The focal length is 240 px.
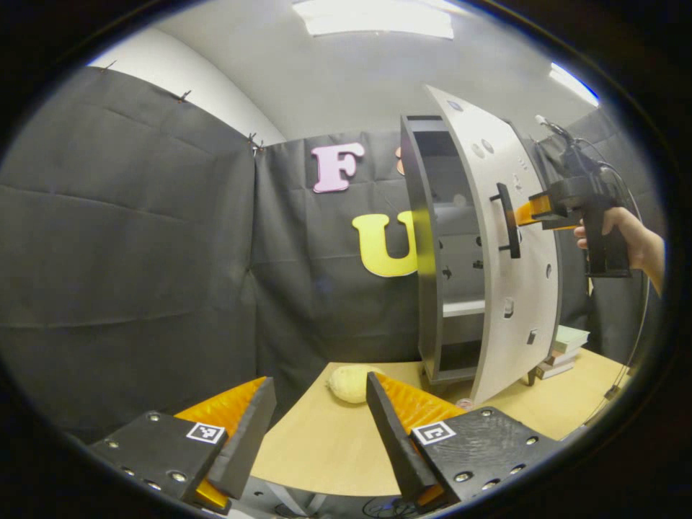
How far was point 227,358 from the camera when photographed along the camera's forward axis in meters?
0.805

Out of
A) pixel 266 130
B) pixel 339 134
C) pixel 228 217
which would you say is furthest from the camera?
pixel 266 130

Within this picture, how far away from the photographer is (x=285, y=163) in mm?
1175

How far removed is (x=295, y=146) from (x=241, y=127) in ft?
3.112

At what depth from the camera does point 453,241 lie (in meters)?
0.813

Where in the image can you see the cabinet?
[429,252]

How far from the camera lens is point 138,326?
44.7cm

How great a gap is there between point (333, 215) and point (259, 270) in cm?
46.7

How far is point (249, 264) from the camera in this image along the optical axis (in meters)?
1.077

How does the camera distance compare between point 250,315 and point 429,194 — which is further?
point 250,315

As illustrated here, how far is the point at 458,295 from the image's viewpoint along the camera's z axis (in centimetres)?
79.0

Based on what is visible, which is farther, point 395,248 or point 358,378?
point 395,248

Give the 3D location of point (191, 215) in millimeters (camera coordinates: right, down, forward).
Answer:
(-596, -201, 735)

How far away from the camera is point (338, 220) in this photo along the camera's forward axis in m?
1.065

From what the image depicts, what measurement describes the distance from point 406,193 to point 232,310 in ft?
3.341

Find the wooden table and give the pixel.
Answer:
(321,447)

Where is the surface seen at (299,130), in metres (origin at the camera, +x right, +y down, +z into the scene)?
(-0.555, -1.928, 2.530)

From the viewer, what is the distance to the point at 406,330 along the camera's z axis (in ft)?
3.119

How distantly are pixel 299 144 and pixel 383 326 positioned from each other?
1.215 meters
